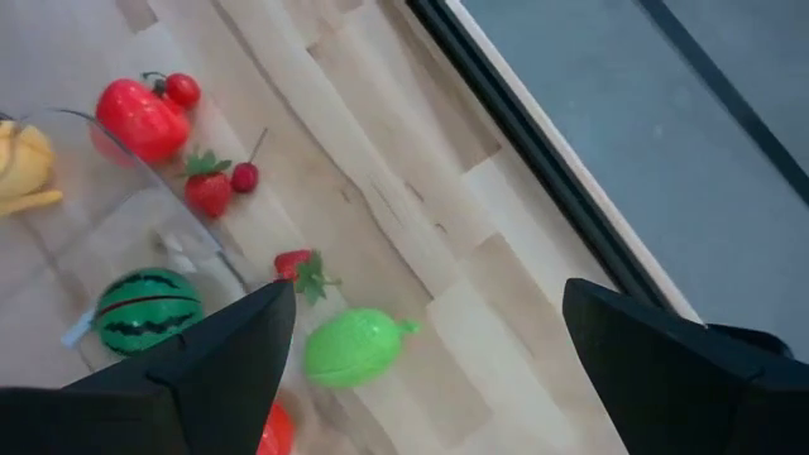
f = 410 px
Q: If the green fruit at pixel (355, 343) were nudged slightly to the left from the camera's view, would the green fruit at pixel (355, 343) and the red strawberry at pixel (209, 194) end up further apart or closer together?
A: Closer together.
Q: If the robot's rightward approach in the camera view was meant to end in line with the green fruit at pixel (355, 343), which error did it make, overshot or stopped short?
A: Overshot.
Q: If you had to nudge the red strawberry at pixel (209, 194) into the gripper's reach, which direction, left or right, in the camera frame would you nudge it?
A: Right.
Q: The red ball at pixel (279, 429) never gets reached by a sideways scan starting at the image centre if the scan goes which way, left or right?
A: Right.
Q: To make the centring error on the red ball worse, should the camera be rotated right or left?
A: Right.
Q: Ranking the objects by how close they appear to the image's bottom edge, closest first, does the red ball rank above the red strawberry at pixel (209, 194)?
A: Yes.
